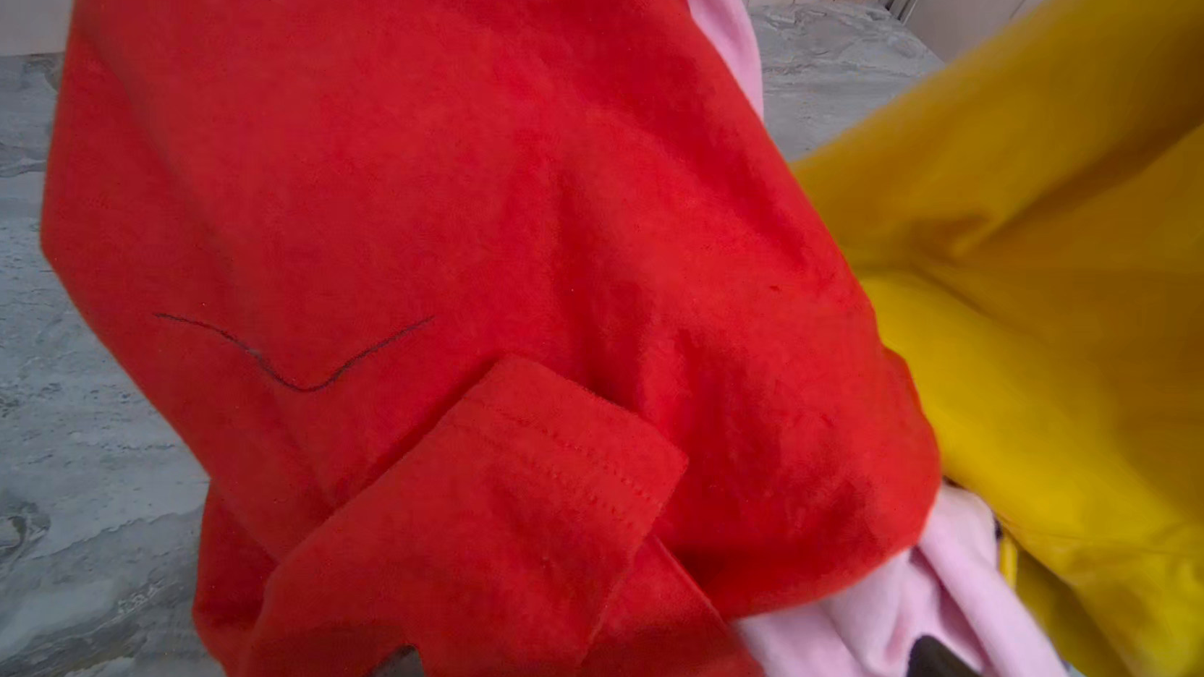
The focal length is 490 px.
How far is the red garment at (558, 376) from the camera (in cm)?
12.3
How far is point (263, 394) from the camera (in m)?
0.118
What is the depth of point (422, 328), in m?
0.120
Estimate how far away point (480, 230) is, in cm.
12.5
